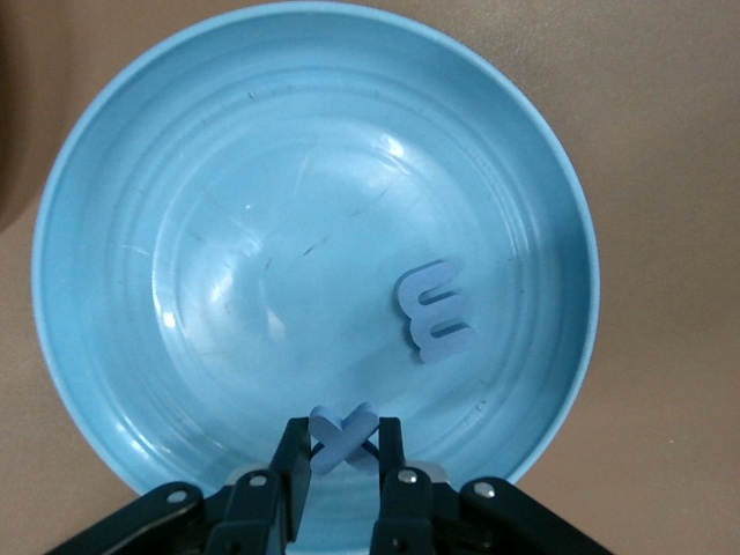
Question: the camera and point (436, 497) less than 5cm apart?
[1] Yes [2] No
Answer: 2

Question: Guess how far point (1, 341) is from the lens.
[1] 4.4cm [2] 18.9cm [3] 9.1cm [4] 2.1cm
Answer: 2

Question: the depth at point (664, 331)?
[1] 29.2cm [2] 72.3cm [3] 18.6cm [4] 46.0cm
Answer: 3

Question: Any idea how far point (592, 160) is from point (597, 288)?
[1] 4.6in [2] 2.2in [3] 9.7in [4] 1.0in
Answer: 2

